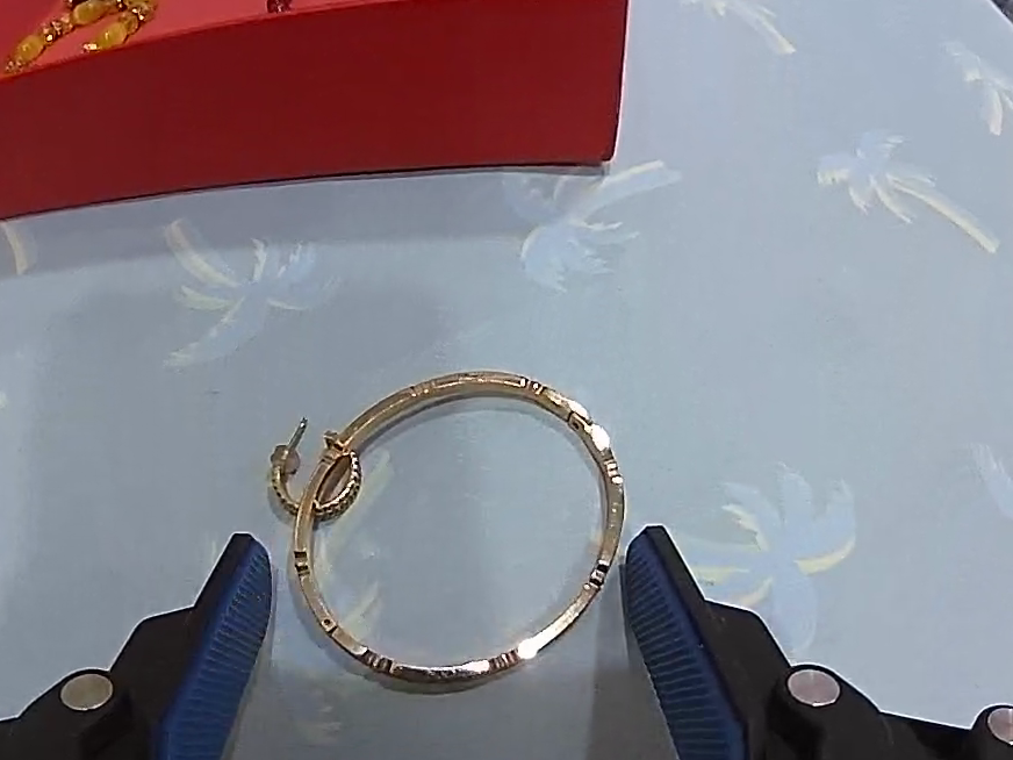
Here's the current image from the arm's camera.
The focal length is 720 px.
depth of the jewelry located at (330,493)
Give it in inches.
5.3in
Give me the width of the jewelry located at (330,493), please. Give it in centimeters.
6.2cm
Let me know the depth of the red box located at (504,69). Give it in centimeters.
14.9cm
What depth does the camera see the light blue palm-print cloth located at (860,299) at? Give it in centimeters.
14.6cm
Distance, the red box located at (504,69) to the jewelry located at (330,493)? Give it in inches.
3.8in
